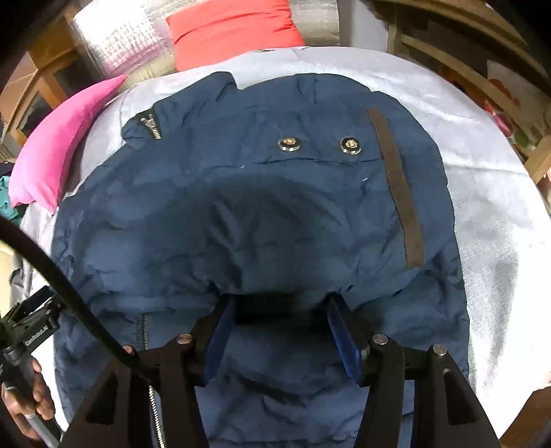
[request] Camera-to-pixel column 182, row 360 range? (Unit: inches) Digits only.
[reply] 2.4
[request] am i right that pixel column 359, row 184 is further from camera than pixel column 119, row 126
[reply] no
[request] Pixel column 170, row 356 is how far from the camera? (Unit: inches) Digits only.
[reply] 2.4
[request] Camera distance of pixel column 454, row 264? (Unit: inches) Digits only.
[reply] 4.2
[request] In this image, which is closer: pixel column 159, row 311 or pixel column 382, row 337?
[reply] pixel column 382, row 337
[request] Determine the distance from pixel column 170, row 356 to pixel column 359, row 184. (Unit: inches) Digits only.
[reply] 4.9
